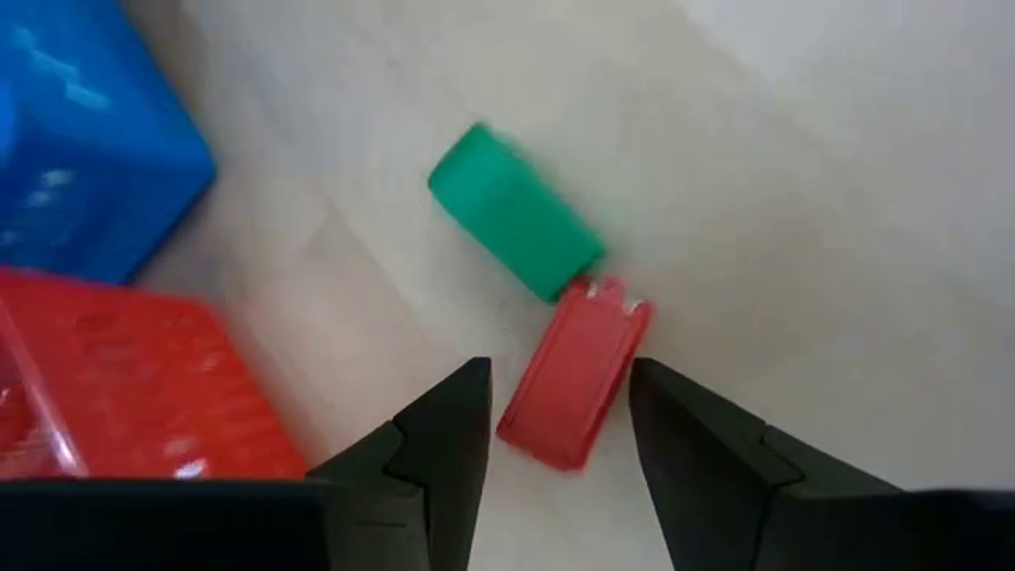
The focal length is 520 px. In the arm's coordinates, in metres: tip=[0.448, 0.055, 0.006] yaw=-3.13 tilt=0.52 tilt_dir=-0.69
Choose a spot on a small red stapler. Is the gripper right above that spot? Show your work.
Small red stapler: pixel (574, 375)
Going straight down, the gripper lands at: (559, 379)
Gap right in the image ~ 0.005 m
Gap up in the image ~ 0.002 m
Image right, in the arm's axes = (cos(yaw), sin(yaw)) = (cos(-3.13), sin(-3.13)) = (-1.000, -0.012)
Image up, in the arm's axes = (-sin(yaw), cos(yaw)) = (0.012, -1.000)
Move = gap right * image right + gap up * image up = 0.005 * (-1.000, -0.012) + 0.002 * (0.012, -1.000) = (-0.005, -0.002) m
New position = tip + move = (0.448, 0.055) + (-0.005, -0.002) = (0.443, 0.053) m
Length of the move = sqrt((-0.005)**2 + (-0.002)**2) = 0.005 m
Lined up (within 0.02 m)? 0.005 < 0.02, so yes
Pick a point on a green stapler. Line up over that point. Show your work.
Green stapler: pixel (514, 214)
Going straight down, the gripper lands at: (559, 379)
Gap right in the image ~ -0.006 m
Gap up in the image ~ 0.034 m
Image right, in the arm's axes = (cos(yaw), sin(yaw)) = (cos(-3.13), sin(-3.13)) = (-1.000, -0.012)
Image up, in the arm's axes = (-sin(yaw), cos(yaw)) = (0.012, -1.000)
Move = gap right * image right + gap up * image up = -0.006 * (-1.000, -0.012) + 0.034 * (0.012, -1.000) = (0.006, -0.034) m
New position = tip + move = (0.448, 0.055) + (0.006, -0.034) = (0.454, 0.021) m
Length of the move = sqrt(0.006**2 + (-0.034)**2) = 0.035 m
Lined up to begin with (within 0.02 m)? 0.035 >= 0.02, so no
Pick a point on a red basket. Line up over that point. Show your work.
Red basket: pixel (127, 381)
Going straight down, the gripper lands at: (559, 379)
Gap right in the image ~ -0.089 m
Gap up in the image ~ -0.002 m
Image right, in the arm's axes = (cos(yaw), sin(yaw)) = (cos(-3.13), sin(-3.13)) = (-1.000, -0.012)
Image up, in the arm's axes = (-sin(yaw), cos(yaw)) = (0.012, -1.000)
Move = gap right * image right + gap up * image up = -0.089 * (-1.000, -0.012) + (-0.002) * (0.012, -1.000) = (0.089, 0.003) m
New position = tip + move = (0.448, 0.055) + (0.089, 0.003) = (0.537, 0.058) m
Length of the move = sqrt(0.089**2 + 0.003**2) = 0.089 m
Lined up to begin with (within 0.02 m)? 0.089 >= 0.02, so no
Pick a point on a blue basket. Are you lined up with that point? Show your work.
Blue basket: pixel (81, 143)
Going straight down, the gripper lands at: (559, 379)
Gap right in the image ~ -0.096 m
Gap up in the image ~ 0.051 m
Image right, in the arm's axes = (cos(yaw), sin(yaw)) = (cos(-3.13), sin(-3.13)) = (-1.000, -0.012)
Image up, in the arm's axes = (-sin(yaw), cos(yaw)) = (0.012, -1.000)
Move = gap right * image right + gap up * image up = -0.096 * (-1.000, -0.012) + 0.051 * (0.012, -1.000) = (0.097, -0.050) m
New position = tip + move = (0.448, 0.055) + (0.097, -0.050) = (0.545, 0.005) m
Length of the move = sqrt(0.097**2 + (-0.050)**2) = 0.109 m
Lined up (within 0.02 m)? 0.109 >= 0.02, so no
